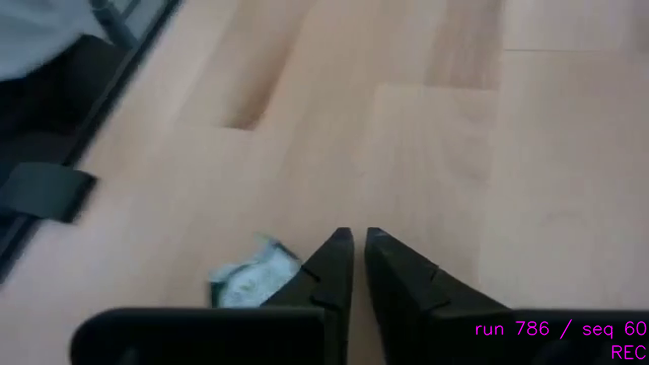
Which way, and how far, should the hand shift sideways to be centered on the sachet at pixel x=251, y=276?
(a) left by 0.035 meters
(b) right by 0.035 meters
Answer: (a) left by 0.035 meters
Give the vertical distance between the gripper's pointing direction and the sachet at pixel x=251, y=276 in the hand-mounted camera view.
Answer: Down by 0.011 meters
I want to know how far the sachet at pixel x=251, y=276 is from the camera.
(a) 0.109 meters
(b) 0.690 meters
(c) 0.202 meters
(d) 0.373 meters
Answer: (a) 0.109 meters
